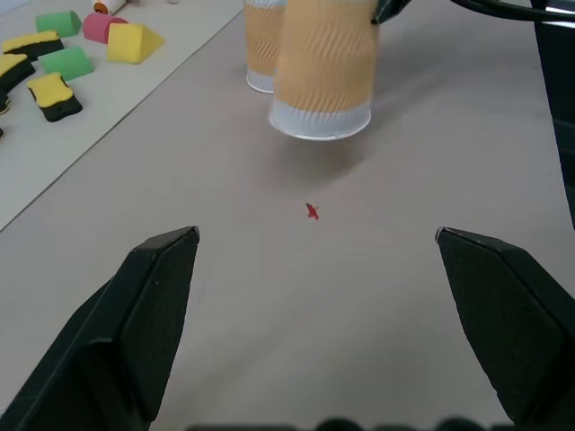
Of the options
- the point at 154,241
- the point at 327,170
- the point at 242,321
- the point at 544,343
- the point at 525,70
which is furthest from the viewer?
the point at 525,70

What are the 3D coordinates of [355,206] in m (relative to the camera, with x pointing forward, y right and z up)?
(0.257, 0.049, 0.007)

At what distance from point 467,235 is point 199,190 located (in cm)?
22.3

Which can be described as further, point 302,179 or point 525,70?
point 525,70

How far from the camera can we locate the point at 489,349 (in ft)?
0.259

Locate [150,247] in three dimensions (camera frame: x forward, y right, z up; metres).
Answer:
(0.078, -0.030, -0.007)

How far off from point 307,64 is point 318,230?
0.351 feet

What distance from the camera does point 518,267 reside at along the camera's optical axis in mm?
71

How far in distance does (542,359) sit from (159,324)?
72 mm

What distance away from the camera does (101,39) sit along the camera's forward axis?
486 mm

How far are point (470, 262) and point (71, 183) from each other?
1.023 feet

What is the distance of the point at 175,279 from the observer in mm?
83

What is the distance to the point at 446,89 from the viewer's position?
34.8cm

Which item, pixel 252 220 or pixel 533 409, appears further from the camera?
pixel 252 220

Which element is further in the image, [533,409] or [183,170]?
[183,170]

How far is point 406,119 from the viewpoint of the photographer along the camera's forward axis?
1.046ft

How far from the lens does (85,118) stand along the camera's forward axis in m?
0.361

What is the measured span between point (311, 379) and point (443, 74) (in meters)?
0.334

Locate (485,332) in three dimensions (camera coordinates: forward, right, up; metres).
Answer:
(0.080, 0.045, -0.026)

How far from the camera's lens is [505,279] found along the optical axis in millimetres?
73

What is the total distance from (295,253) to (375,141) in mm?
133

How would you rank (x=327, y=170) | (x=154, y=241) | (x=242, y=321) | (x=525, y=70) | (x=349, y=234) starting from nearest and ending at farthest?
1. (x=154, y=241)
2. (x=242, y=321)
3. (x=349, y=234)
4. (x=327, y=170)
5. (x=525, y=70)

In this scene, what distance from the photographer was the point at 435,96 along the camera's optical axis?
34.0 centimetres
